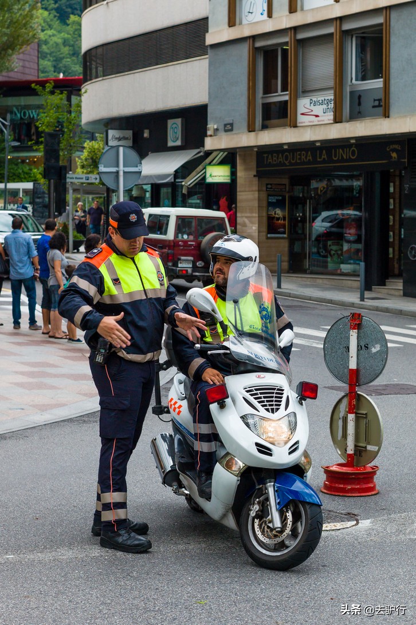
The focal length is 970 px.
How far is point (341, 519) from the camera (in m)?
5.777
